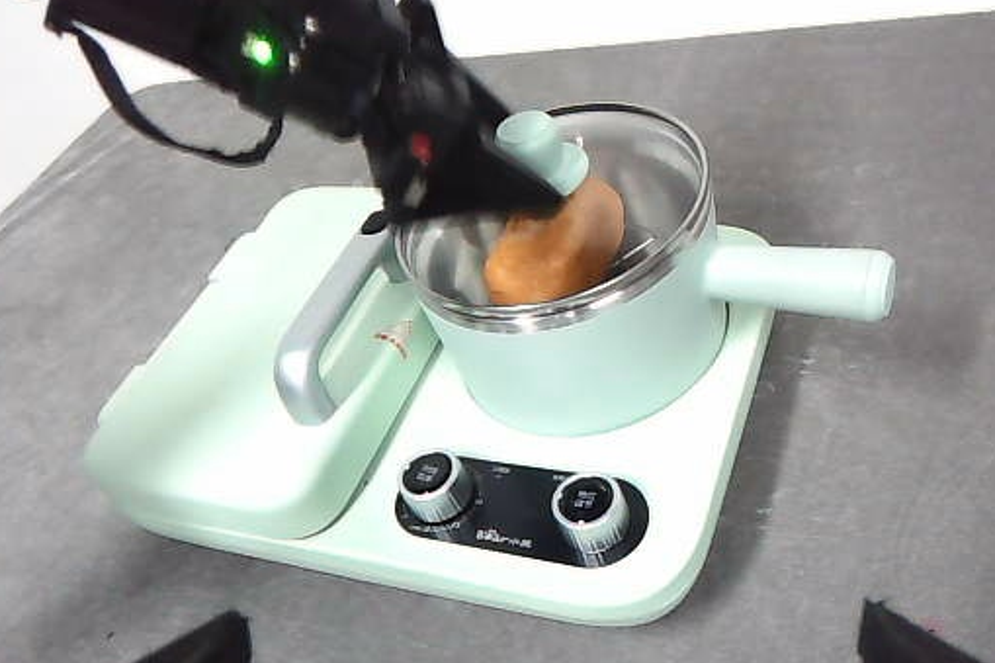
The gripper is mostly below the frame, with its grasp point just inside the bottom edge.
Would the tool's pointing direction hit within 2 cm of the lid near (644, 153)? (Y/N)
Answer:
N
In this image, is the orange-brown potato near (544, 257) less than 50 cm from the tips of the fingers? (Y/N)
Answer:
Y
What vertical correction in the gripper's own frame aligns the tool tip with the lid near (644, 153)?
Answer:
up 3.8 cm
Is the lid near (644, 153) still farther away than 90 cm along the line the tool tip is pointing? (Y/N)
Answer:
N
